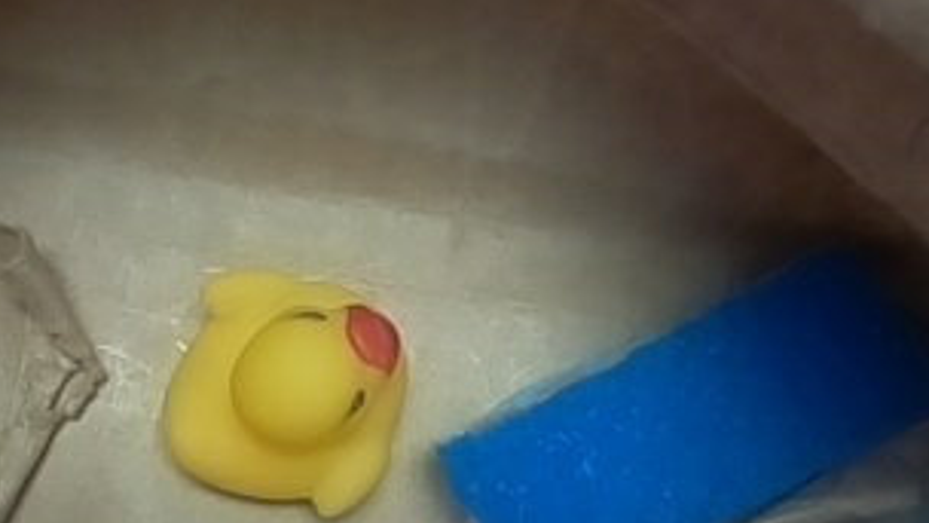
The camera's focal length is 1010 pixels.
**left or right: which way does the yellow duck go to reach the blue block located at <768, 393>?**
right

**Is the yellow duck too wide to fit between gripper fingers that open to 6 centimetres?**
no

